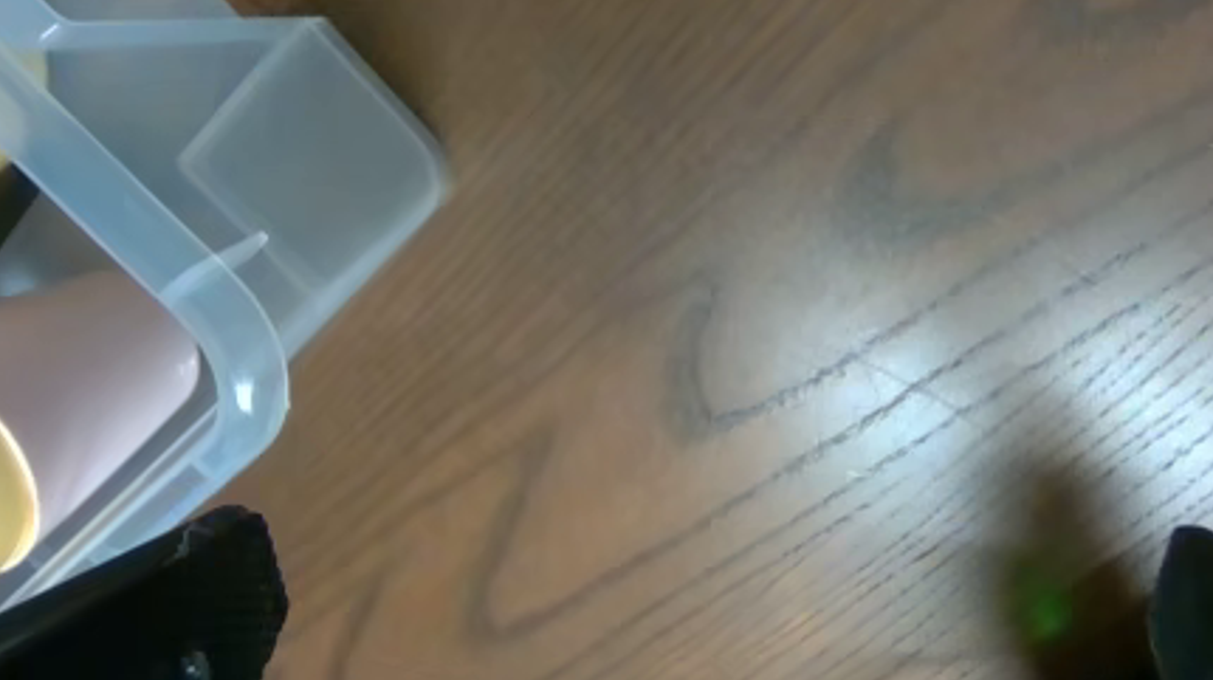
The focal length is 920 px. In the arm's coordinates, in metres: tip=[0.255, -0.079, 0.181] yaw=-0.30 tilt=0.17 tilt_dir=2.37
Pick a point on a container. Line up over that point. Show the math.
Container: at (232, 162)
Where the gripper would land: (802, 155)
Gap right in the picture ~ -0.188 m
Gap up in the picture ~ -0.010 m
Picture right, in the arm's axes = (cos(yaw), sin(yaw)) = (cos(-0.30), sin(-0.30)) = (0.955, -0.296)
Picture up, in the arm's axes = (-sin(yaw), cos(yaw)) = (0.296, 0.955)
Move = gap right * picture right + gap up * picture up = -0.188 * (0.955, -0.296) + (-0.010) * (0.296, 0.955) = (-0.182, 0.046) m
New position = tip + move = (0.255, -0.079) + (-0.182, 0.046) = (0.073, -0.033) m
Length of the move = sqrt((-0.182)**2 + 0.046**2) = 0.188 m
Lined up already (within 0.02 m)? 0.188 >= 0.02, so no
